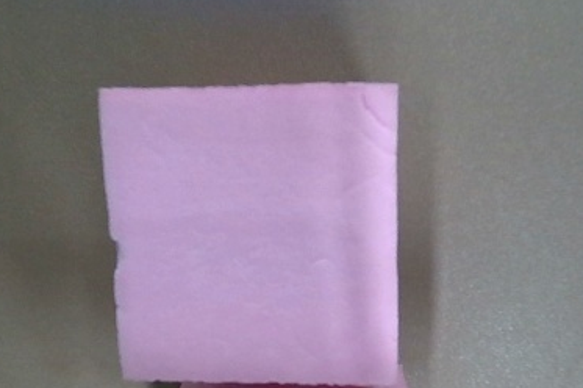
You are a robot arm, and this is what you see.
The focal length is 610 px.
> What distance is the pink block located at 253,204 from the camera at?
12.3 cm
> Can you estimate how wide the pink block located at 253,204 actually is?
5.9 cm
